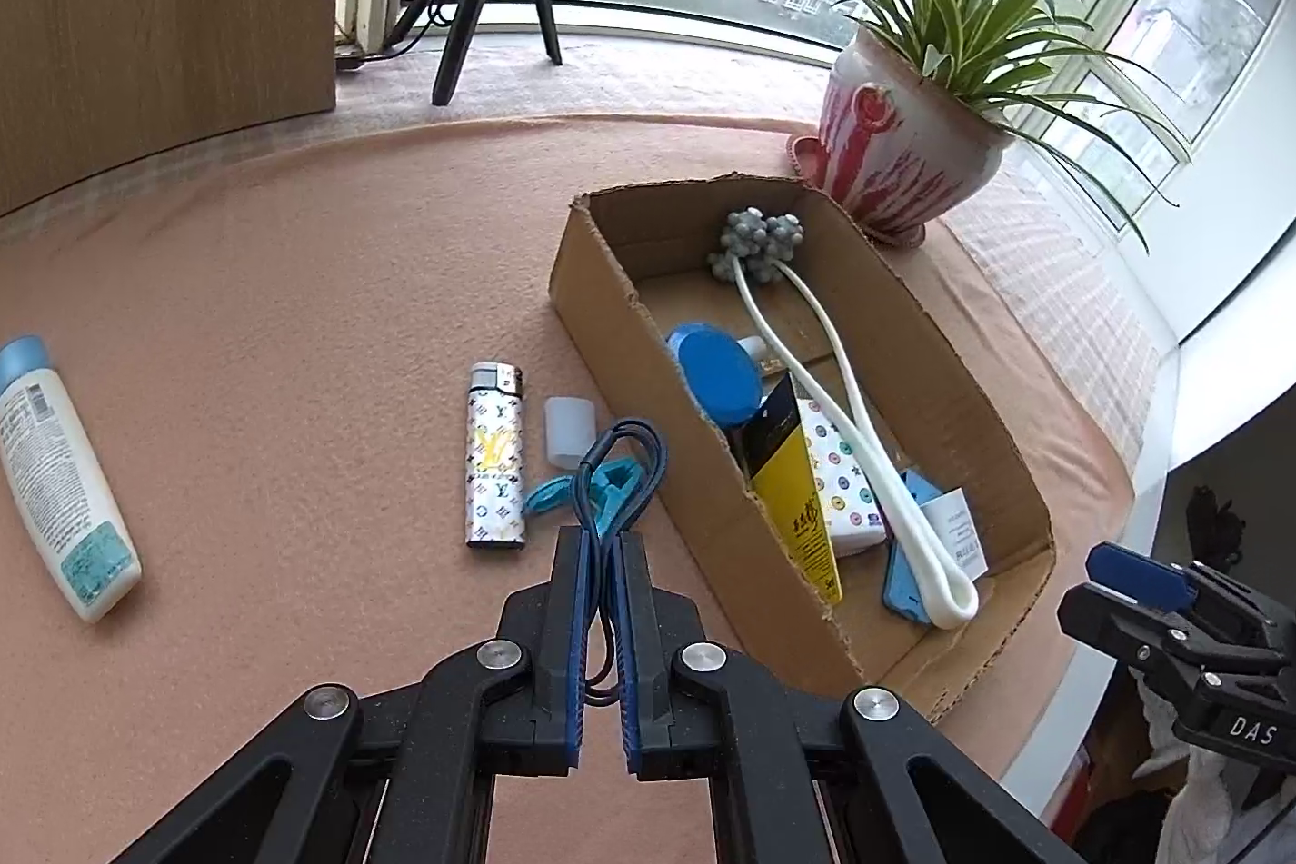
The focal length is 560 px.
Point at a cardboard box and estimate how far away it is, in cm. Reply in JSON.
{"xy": [639, 230], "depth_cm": 27.5}
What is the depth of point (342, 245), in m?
0.268
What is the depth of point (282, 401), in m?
0.215
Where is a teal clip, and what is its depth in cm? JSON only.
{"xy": [619, 476], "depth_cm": 23.4}
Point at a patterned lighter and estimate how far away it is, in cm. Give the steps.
Pixel: (493, 451)
Edge pixels: (467, 455), (522, 454)
Span in the image = √((522 - 467)² + (455 - 454)²) = 55 px
Physical span ≈ 2.2 cm
Depth = focal length · physical span / span in the image = 560 · 2.2 / 55 = 22.4 cm
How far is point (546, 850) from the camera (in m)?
0.151
